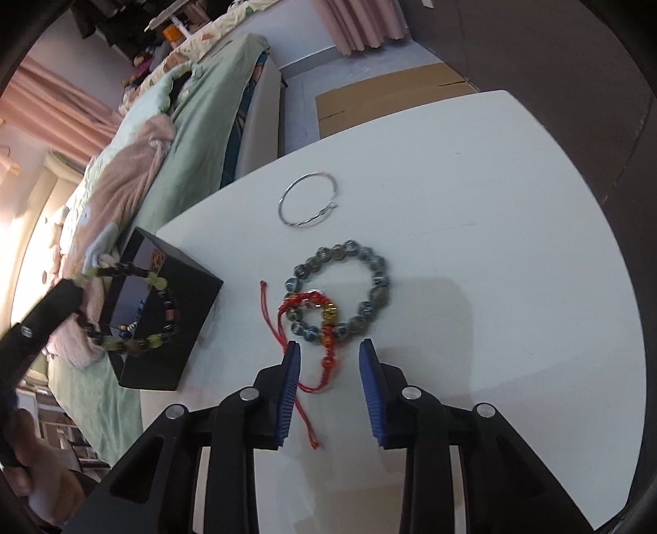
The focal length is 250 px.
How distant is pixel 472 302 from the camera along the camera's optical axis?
0.120 metres

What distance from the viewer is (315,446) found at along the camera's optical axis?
12.9 centimetres

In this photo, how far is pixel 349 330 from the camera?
0.463 ft

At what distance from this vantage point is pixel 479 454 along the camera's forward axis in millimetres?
51

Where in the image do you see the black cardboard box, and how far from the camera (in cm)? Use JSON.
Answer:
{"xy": [173, 329], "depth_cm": 17.0}

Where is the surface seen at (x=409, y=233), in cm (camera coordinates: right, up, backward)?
(5.0, 2.9, -14.6)

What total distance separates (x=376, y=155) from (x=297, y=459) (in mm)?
221

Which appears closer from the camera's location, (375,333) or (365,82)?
(375,333)

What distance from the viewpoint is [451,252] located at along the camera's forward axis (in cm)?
13.2

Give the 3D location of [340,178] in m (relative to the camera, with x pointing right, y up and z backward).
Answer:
(0.010, 0.079, -0.182)

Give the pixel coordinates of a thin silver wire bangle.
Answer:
(306,199)

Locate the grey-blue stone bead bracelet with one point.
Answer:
(370, 288)

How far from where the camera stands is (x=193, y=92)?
0.557 m

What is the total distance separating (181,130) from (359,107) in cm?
73.8

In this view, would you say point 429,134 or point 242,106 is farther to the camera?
point 242,106

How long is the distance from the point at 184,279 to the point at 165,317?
0.111ft

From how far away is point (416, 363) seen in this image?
4.85 inches

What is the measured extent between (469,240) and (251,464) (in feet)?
0.483

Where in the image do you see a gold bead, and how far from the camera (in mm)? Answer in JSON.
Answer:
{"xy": [329, 312], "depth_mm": 148}

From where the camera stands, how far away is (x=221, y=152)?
481 mm

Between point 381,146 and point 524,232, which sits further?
point 381,146
